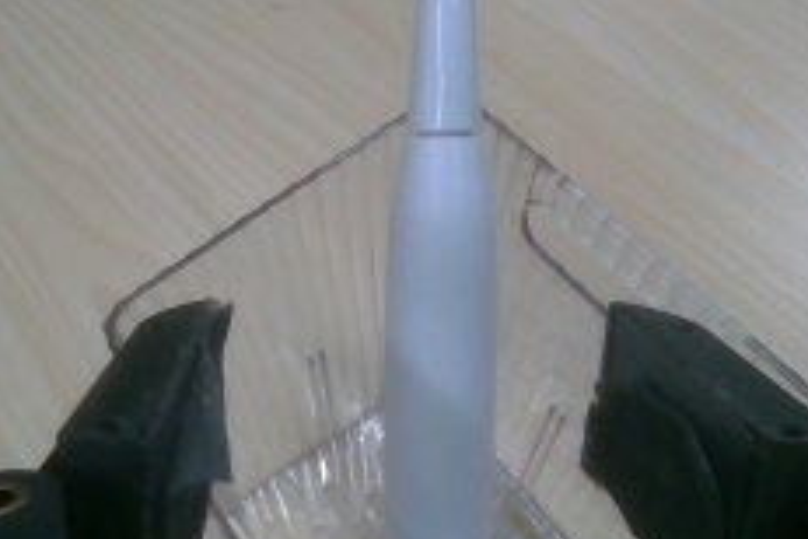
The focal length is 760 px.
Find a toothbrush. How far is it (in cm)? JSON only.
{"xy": [442, 225], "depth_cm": 15.0}
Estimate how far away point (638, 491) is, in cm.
9.0
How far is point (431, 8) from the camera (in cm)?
14.9
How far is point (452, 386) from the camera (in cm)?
15.4
